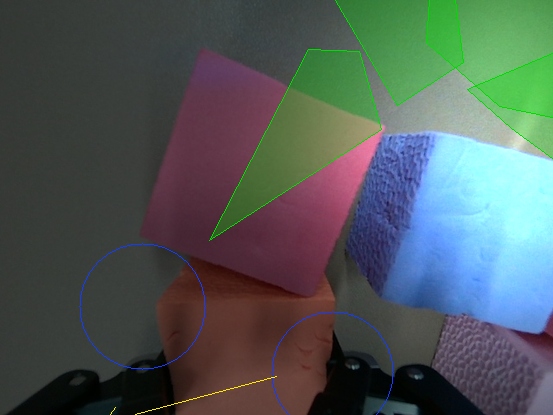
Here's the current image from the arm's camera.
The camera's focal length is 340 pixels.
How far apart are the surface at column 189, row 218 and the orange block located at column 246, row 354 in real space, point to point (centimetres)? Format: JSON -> {"estimate_cm": 4.7}
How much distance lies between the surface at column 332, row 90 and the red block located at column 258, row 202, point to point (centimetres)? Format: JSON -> {"estimate_cm": 8.2}
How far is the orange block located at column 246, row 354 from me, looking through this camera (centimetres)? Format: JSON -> {"estimate_cm": 10.6}
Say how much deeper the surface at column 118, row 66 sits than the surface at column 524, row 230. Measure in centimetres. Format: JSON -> {"estimate_cm": 3.7}
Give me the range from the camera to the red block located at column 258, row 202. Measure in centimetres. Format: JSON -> {"estimate_cm": 9.8}
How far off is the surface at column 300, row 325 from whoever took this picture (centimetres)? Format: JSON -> {"estimate_cm": 10.5}
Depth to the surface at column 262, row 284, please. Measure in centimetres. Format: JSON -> {"estimate_cm": 11.1}
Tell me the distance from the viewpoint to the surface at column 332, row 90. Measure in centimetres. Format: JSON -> {"estimate_cm": 15.3}
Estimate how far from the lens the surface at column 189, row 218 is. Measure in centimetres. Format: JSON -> {"estimate_cm": 9.8}
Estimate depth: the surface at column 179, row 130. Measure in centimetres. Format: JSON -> {"estimate_cm": 9.4}
